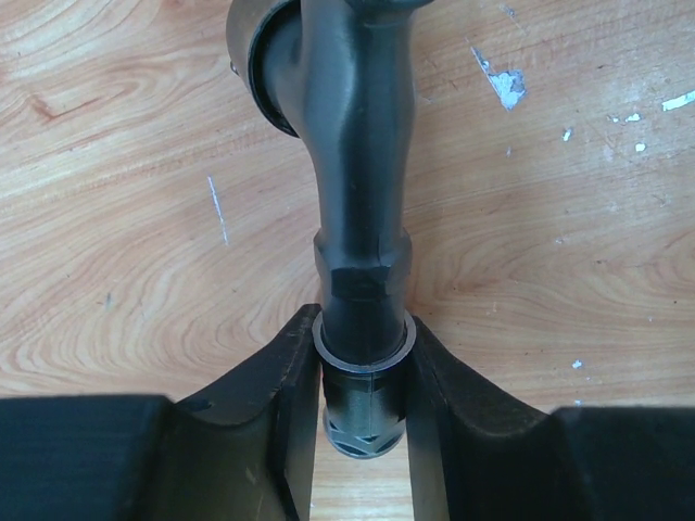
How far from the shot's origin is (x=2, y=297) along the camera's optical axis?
193 mm

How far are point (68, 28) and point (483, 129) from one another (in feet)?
0.41

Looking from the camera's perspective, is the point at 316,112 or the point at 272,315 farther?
the point at 272,315

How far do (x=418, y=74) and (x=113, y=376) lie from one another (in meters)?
0.17

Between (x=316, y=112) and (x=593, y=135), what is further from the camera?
(x=593, y=135)

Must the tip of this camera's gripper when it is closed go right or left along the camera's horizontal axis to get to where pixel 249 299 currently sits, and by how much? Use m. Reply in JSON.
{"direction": "left", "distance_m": 0.039}

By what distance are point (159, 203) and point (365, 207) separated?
0.10 meters

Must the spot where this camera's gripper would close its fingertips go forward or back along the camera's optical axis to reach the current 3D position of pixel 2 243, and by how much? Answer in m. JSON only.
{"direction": "forward", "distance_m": 0.033}

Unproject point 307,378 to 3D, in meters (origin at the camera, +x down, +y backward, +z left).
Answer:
(0.026, -0.102, 0.009)

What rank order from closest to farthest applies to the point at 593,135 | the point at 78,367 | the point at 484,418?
the point at 484,418, the point at 593,135, the point at 78,367

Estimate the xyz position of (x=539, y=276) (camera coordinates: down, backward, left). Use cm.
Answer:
(0.5, -13.4, -5.6)

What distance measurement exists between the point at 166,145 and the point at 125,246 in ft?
0.14

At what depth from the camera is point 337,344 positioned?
0.11 meters

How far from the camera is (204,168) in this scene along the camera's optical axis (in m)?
0.15

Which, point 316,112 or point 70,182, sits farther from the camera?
point 70,182

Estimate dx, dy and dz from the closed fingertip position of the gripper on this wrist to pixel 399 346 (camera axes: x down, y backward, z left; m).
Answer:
(0.001, 0.035, -0.007)

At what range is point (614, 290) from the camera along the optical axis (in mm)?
130

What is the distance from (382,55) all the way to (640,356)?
12.0 centimetres

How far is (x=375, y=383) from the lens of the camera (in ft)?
0.37

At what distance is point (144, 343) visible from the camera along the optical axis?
0.18 meters

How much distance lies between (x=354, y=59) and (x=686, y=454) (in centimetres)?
6.4

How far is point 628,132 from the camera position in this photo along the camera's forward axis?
115mm

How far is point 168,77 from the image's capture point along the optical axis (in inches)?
5.53

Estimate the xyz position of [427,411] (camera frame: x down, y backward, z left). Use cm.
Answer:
(2.7, -8.2, -1.4)

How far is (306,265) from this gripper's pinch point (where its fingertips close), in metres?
0.03

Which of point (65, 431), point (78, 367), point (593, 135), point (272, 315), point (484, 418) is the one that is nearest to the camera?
point (65, 431)

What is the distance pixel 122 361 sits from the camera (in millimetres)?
190
